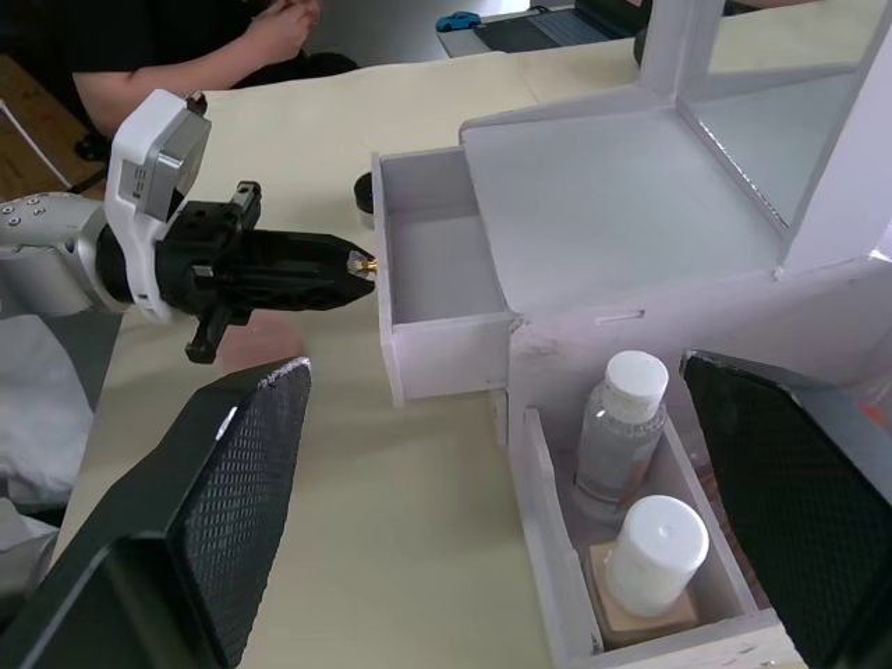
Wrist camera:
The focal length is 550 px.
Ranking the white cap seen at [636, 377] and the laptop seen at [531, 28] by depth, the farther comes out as the laptop.
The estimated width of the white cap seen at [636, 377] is 2.2 centimetres.
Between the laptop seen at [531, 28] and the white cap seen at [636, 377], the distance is 102.8 centimetres.
